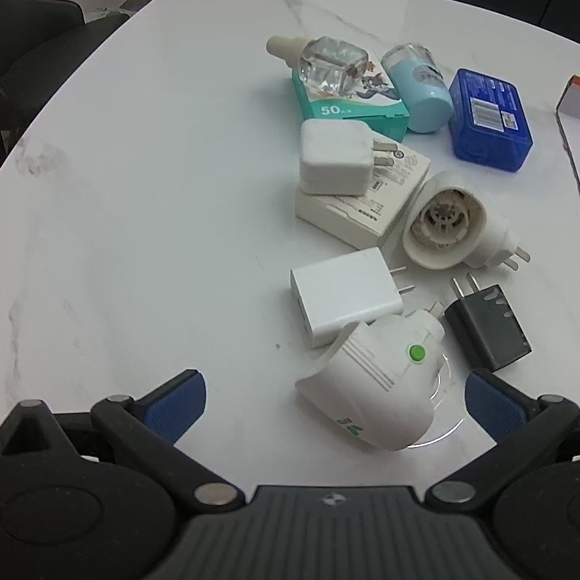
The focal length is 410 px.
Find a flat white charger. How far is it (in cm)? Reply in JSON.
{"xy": [344, 299], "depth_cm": 20.4}
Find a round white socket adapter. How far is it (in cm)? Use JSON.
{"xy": [447, 221], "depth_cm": 22.4}
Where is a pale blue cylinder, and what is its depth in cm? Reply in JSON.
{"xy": [420, 88], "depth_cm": 27.2}
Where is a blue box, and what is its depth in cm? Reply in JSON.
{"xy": [490, 121], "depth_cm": 27.6}
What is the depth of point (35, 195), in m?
0.248
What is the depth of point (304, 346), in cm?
21.7
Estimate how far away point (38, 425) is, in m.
0.073
